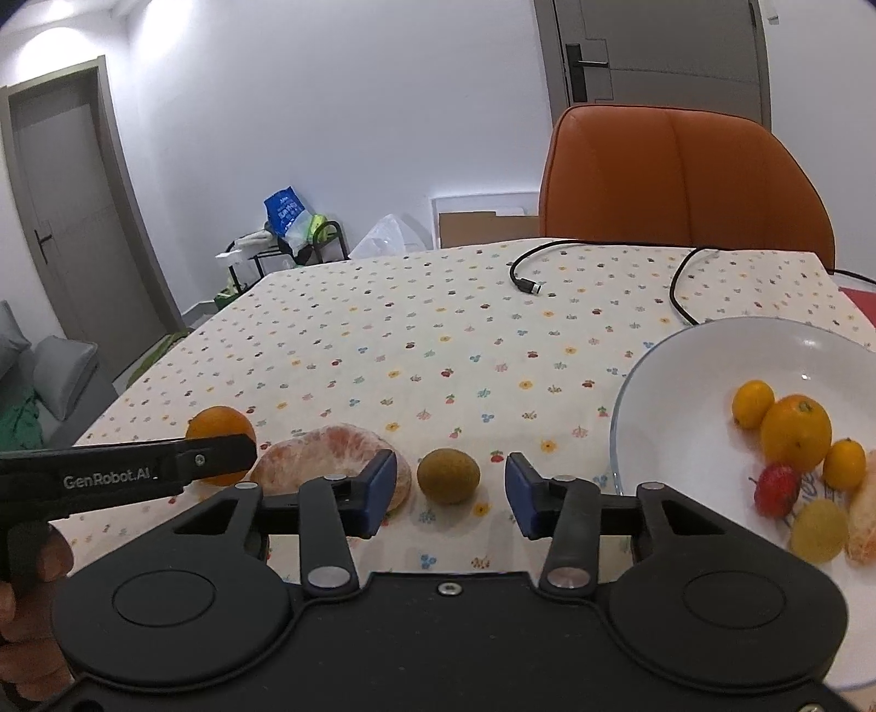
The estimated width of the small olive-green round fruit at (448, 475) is 1.1 in.
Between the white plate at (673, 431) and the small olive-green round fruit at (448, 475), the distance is 4.1 in.
